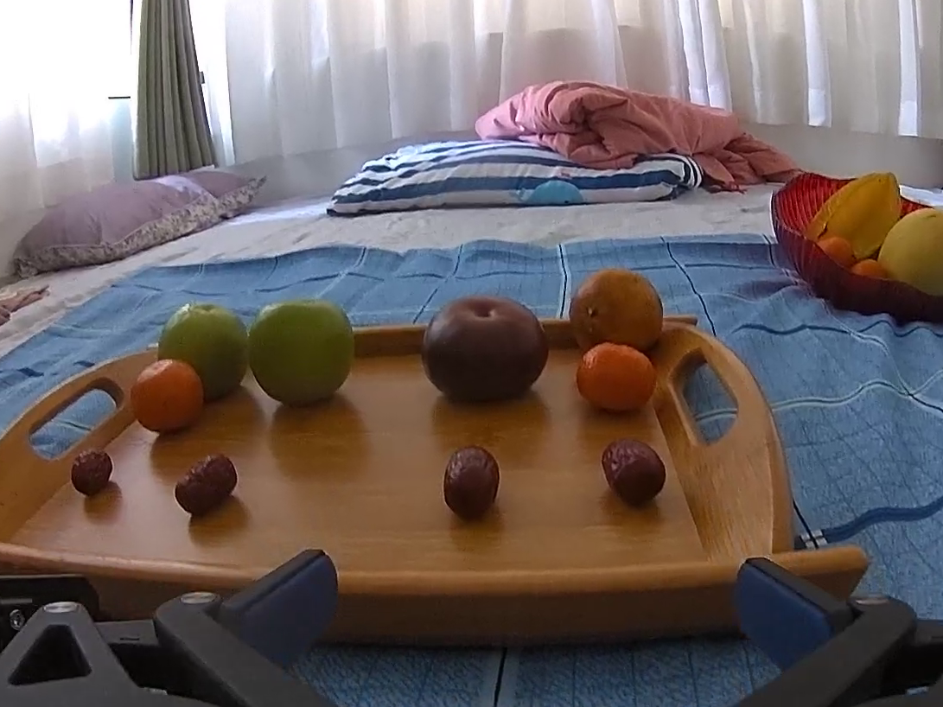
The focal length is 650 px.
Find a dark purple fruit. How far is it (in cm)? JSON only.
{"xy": [633, 469], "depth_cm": 23.1}
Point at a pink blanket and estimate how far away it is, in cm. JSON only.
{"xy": [600, 126], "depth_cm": 111.2}
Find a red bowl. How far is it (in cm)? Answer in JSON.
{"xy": [802, 196], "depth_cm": 57.9}
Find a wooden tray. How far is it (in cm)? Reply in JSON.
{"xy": [346, 477], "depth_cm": 26.5}
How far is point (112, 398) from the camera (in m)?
0.335
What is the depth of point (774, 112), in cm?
152.9
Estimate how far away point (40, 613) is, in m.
0.069
